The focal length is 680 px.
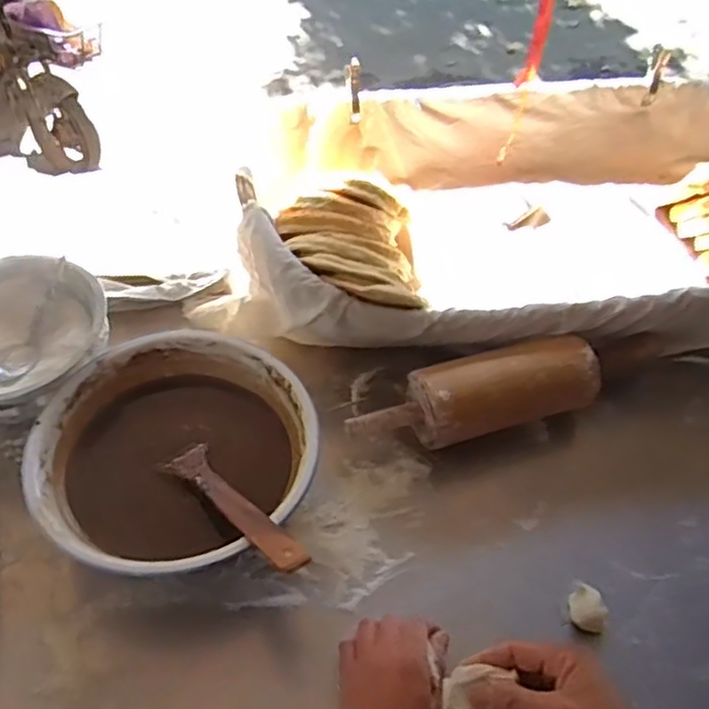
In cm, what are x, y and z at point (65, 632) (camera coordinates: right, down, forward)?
(-24.2, 23.1, 55.3)

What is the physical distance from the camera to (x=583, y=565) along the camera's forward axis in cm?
63.7

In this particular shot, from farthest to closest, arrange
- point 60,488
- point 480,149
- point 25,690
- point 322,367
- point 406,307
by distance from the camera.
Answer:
point 480,149
point 322,367
point 406,307
point 60,488
point 25,690

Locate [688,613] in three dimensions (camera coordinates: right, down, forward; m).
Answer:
(0.291, 0.227, 0.621)

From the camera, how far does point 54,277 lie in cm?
68.2

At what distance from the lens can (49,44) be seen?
81.53 inches

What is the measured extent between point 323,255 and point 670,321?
380mm

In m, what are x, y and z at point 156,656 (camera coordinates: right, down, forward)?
(-0.163, 0.246, 0.547)

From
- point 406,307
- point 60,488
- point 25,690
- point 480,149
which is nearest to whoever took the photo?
point 25,690

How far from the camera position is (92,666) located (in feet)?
1.756

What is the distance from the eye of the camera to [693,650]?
23.69 inches

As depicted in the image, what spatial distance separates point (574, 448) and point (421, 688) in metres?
0.326

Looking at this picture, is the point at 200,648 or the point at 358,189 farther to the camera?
the point at 358,189

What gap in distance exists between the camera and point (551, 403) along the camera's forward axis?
685 mm

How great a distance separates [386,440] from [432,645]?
0.228 meters

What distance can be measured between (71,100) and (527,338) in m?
2.120

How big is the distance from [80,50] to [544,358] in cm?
206.7

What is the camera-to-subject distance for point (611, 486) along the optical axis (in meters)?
0.697

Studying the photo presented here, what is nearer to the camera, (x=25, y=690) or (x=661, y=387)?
(x=25, y=690)

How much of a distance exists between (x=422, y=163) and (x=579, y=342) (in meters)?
0.440

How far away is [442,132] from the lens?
40.10 inches

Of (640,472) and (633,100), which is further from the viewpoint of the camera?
(633,100)

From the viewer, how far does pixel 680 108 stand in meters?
1.056
